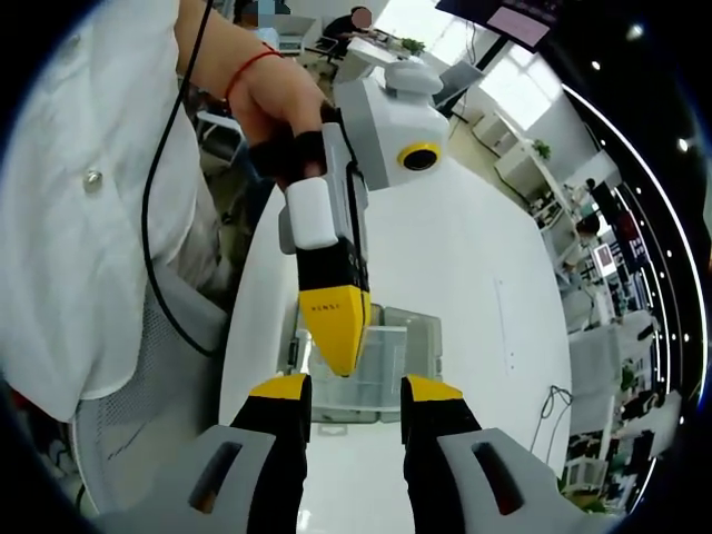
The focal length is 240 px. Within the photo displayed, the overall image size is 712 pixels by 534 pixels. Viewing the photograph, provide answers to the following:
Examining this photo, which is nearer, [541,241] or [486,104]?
[541,241]

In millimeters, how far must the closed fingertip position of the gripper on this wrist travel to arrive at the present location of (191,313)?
192

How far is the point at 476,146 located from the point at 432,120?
4497 mm

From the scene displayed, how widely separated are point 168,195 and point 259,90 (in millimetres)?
104

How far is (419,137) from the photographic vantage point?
116 millimetres

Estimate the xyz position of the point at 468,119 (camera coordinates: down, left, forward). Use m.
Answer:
(-3.222, -2.363, 3.779)

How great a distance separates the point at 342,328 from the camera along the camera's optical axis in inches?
4.26

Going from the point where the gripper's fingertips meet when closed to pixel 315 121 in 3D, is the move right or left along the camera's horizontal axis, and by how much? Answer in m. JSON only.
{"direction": "left", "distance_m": 0.026}

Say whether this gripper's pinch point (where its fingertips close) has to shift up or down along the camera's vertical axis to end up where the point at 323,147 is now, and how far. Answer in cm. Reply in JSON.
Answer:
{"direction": "up", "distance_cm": 12.5}

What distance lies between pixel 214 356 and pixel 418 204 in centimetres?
50.8

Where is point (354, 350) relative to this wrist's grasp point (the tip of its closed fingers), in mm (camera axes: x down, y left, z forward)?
(-23, 5, -14)

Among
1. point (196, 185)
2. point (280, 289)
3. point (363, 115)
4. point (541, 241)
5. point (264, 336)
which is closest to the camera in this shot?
point (363, 115)

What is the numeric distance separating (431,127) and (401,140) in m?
0.020

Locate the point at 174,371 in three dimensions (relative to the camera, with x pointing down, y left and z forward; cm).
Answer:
(10.1, 18.6, 17.0)

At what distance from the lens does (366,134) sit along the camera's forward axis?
11.2cm

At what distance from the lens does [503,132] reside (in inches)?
131.72

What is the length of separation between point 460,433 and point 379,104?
0.488 ft

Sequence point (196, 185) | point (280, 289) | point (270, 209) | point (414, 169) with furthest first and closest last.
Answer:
point (270, 209)
point (280, 289)
point (196, 185)
point (414, 169)

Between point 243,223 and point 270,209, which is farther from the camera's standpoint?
point 243,223

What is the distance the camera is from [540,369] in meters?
0.503

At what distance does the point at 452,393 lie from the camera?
0.081 metres

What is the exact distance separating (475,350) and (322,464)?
1.168 ft

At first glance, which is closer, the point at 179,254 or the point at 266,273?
the point at 179,254

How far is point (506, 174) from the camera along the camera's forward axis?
2.999 metres

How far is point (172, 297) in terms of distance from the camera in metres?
0.167

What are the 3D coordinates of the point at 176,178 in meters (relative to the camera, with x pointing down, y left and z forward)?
(-0.076, 0.147, 0.138)

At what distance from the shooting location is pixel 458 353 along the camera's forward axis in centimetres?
39.9
